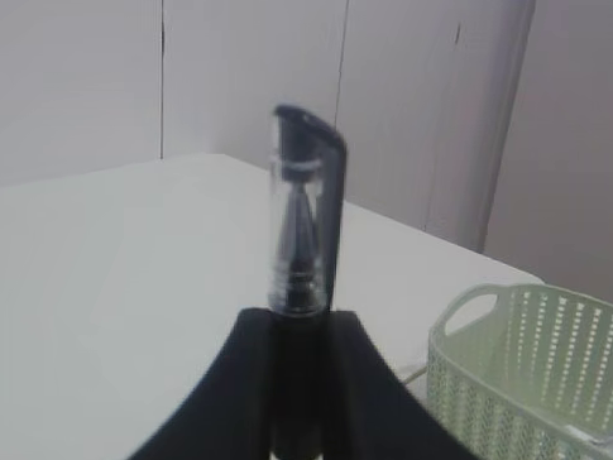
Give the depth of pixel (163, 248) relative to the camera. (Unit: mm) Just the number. 655
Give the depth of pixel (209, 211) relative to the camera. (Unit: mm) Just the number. 761
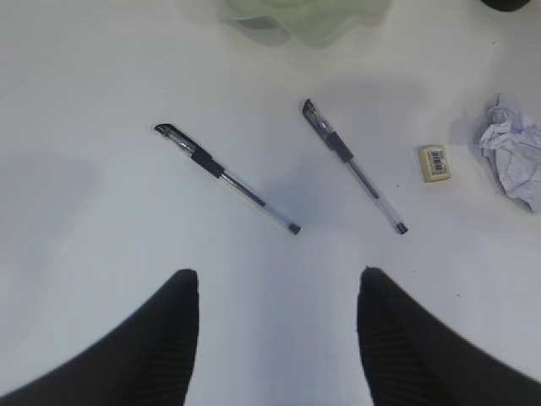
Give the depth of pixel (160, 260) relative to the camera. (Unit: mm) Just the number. 335
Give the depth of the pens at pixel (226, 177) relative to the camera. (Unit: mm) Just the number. 357
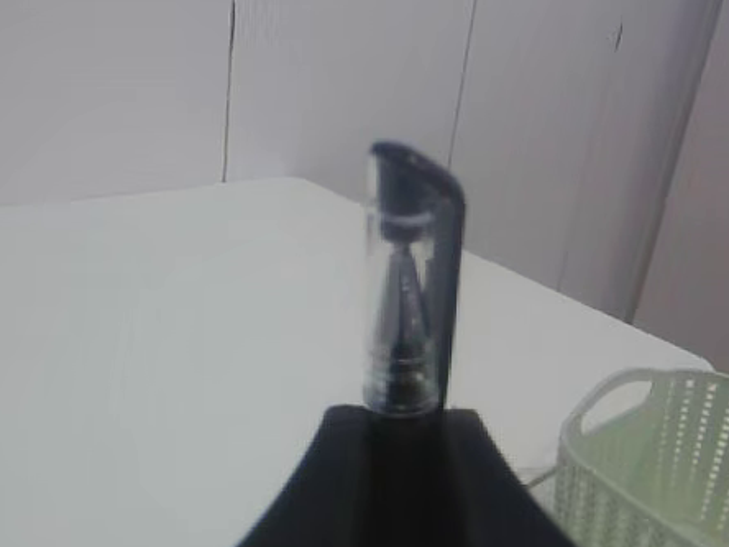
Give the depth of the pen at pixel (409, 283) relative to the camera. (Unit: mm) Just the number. 105
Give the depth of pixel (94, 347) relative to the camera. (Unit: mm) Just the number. 564
